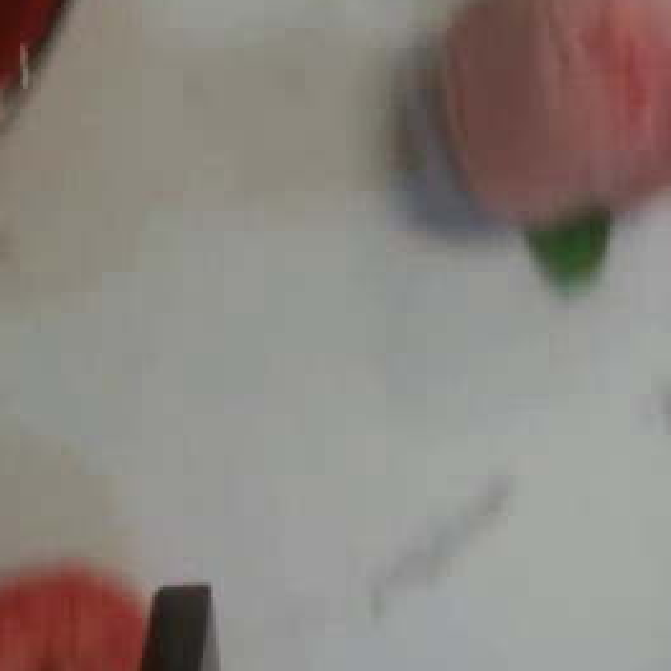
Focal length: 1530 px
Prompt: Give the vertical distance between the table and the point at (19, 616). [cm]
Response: 2.9cm

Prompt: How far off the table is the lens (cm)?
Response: 37.8cm

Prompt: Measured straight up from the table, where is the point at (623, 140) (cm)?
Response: 5.1cm

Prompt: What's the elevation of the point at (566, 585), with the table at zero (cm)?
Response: 0.0cm

